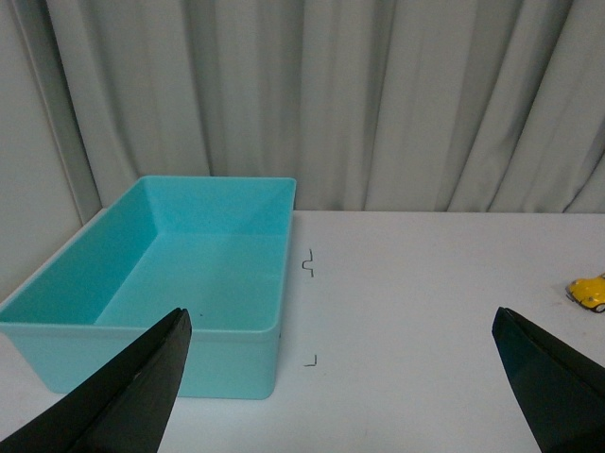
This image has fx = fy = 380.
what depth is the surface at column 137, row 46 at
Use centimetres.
52.1 cm, roughly.
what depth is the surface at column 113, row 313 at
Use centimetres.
45.6 cm, roughly.
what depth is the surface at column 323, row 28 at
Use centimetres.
49.8 cm, roughly.
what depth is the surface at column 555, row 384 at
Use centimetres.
7.9 cm, roughly.
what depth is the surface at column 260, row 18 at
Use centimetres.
49.9 cm, roughly.
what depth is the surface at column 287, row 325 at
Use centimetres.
44.7 cm, roughly.
